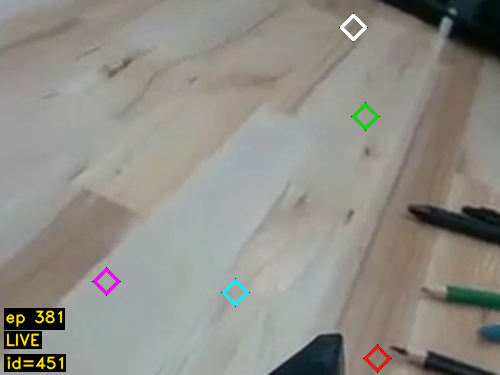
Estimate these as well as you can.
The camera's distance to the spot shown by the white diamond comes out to 61 centimetres.
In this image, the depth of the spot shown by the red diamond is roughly 27 centimetres.
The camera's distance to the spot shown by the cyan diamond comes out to 29 centimetres.
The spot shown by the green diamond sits 46 centimetres from the camera.
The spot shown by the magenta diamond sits 27 centimetres from the camera.
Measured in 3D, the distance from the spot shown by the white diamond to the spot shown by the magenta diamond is 41 centimetres.
